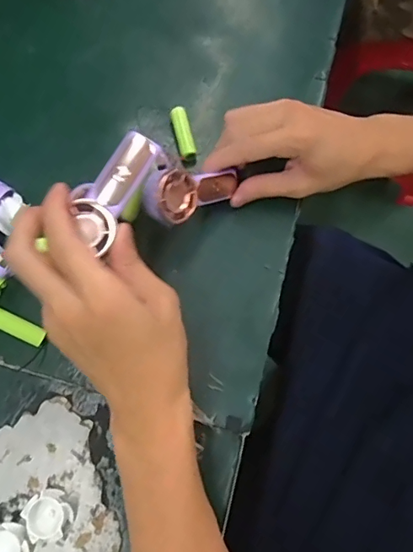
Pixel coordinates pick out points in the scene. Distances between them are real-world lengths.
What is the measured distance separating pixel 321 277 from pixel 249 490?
0.827 ft

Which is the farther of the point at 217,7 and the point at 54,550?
the point at 217,7

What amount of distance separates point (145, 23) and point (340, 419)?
0.49 metres

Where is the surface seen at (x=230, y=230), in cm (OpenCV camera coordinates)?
(2.0, -3.9, 40.6)

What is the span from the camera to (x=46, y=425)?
0.35 meters

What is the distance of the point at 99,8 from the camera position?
1.683ft

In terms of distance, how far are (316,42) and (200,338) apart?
1.028ft

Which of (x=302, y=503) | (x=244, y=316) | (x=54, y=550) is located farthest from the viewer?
(x=302, y=503)

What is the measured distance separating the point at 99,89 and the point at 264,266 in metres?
0.31

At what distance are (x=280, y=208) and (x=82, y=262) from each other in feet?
0.68

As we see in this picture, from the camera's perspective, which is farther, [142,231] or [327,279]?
[327,279]

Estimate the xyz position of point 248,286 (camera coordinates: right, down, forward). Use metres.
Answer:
(0.034, 0.008, 0.398)

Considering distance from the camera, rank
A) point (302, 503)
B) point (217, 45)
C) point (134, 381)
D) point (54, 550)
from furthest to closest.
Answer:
point (302, 503), point (217, 45), point (54, 550), point (134, 381)

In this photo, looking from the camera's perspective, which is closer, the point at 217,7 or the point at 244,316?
the point at 244,316

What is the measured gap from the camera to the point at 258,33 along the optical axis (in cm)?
48.0

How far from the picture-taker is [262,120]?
1.224 ft

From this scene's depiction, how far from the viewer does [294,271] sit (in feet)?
1.91

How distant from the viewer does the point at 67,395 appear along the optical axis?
0.36 metres

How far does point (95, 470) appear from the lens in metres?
0.35

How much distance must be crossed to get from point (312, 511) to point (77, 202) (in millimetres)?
420

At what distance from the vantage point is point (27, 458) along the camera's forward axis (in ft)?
1.14

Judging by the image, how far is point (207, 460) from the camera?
1.156 ft

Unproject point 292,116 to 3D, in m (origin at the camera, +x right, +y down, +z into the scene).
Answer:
(0.065, -0.122, 0.371)
